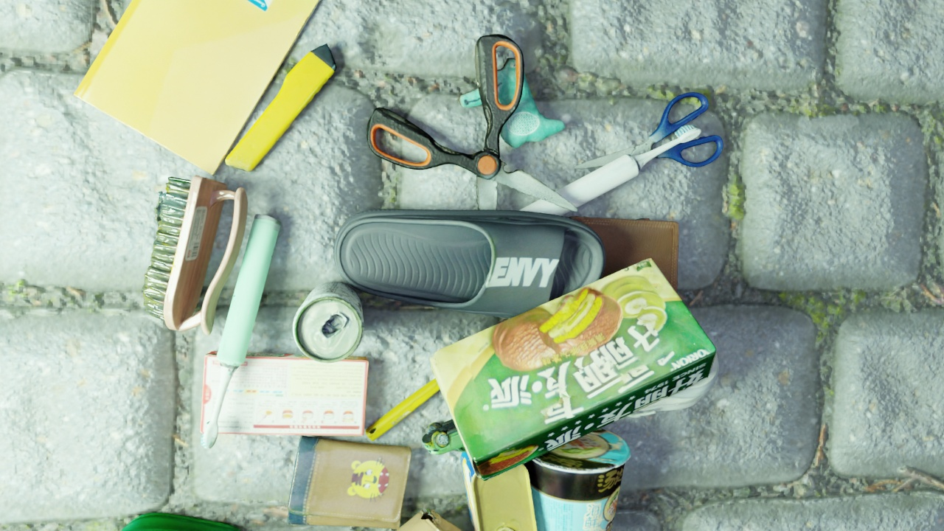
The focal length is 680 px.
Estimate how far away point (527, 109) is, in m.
0.681
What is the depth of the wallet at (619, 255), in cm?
72.5
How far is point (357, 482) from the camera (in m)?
0.667
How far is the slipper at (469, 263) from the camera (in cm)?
64.9
